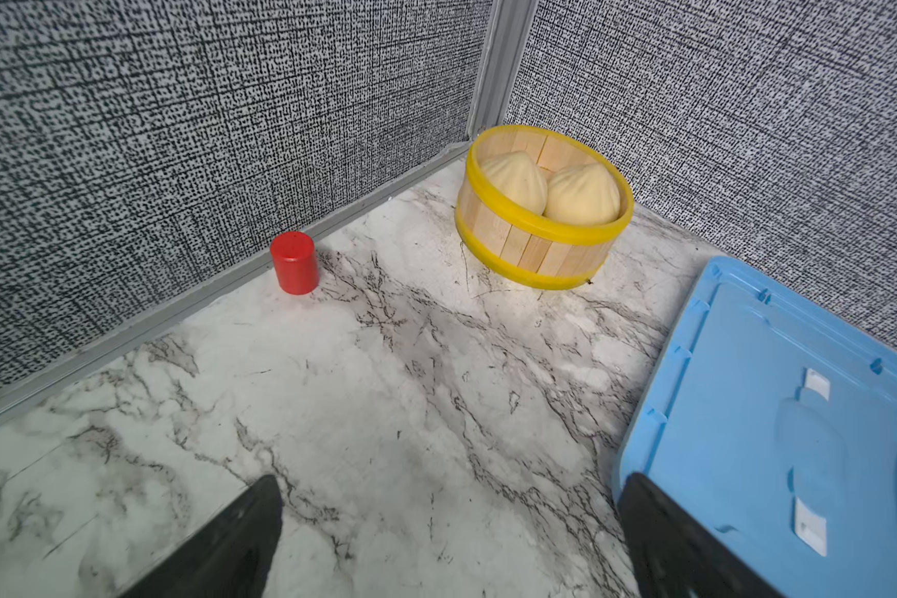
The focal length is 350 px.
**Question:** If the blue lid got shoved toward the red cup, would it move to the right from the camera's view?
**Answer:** No

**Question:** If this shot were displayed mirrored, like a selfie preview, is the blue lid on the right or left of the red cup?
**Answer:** Left

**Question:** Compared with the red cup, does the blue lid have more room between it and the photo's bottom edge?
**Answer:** No

